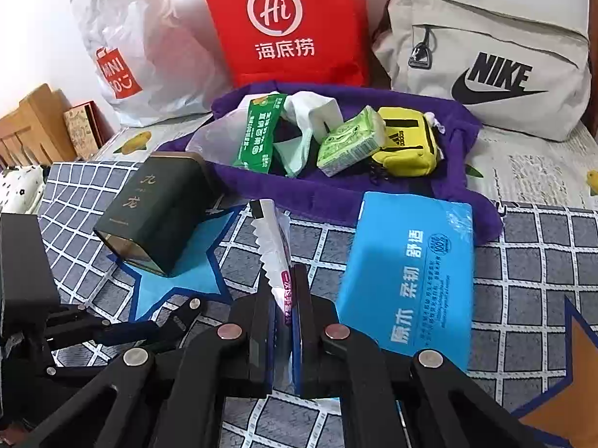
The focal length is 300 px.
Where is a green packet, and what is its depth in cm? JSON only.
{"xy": [260, 134], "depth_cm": 35.0}
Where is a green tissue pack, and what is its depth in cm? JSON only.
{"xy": [350, 142], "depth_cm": 29.1}
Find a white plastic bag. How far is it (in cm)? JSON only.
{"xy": [130, 39], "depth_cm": 37.7}
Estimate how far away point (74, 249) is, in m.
0.33
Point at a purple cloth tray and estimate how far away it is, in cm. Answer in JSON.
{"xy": [462, 127], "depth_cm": 29.0}
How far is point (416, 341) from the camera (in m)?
0.14
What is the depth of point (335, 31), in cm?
37.1
